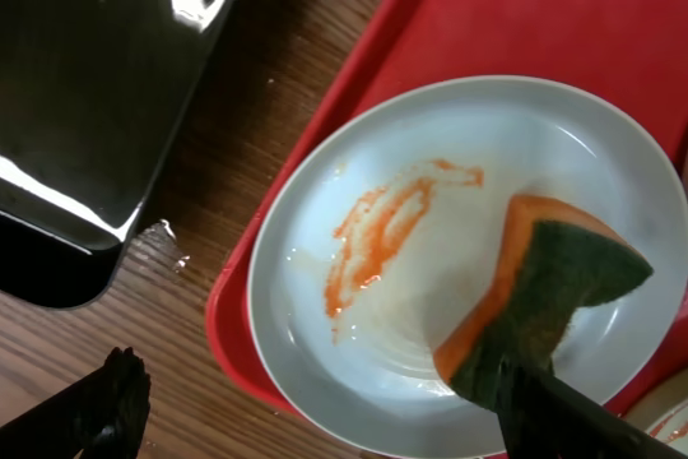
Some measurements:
### In a sideways sweep starting at the far right edge of the camera view, does the gripper line up with the sponge located at x=568, y=267 before or after its current spot?
before

### If this image were split down the middle into two tiles, which tile would lack the sponge located at x=568, y=267, left or right?
left

